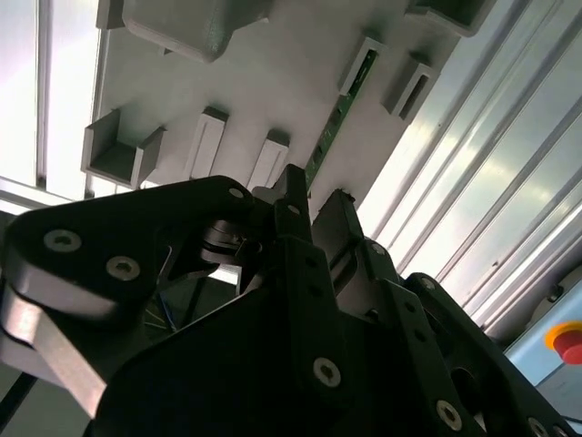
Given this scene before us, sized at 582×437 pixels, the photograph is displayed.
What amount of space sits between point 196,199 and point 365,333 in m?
0.056

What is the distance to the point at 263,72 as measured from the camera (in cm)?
23.9

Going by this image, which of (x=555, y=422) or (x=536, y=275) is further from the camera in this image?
(x=536, y=275)

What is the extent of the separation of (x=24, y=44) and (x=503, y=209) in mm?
378

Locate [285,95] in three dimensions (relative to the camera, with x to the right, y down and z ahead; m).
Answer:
(-0.003, -0.083, 0.246)

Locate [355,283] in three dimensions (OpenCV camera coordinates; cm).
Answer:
(2.0, 2.1, 11.3)

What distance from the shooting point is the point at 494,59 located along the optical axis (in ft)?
0.777

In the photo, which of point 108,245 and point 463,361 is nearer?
point 108,245

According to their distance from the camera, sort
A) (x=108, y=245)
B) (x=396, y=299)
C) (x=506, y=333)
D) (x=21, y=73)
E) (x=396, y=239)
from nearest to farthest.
(x=108, y=245)
(x=396, y=299)
(x=21, y=73)
(x=396, y=239)
(x=506, y=333)

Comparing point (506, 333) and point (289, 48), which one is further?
point (506, 333)

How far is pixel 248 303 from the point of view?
0.260 ft

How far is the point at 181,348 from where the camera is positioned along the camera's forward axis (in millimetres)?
63

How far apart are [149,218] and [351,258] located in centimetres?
6.7

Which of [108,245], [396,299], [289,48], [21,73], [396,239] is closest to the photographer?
[108,245]

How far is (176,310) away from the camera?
1.477 m

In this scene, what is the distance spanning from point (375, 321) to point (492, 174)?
24.1cm

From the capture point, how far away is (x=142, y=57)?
0.776 ft

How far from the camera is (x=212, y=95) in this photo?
0.247 m

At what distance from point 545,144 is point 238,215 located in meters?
0.266

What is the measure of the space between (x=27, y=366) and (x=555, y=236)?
1.205 feet

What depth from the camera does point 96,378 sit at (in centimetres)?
5.9

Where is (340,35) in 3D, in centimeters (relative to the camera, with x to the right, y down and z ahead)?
(3.2, -11.4, 22.6)

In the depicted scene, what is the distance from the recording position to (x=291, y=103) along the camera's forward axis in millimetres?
249
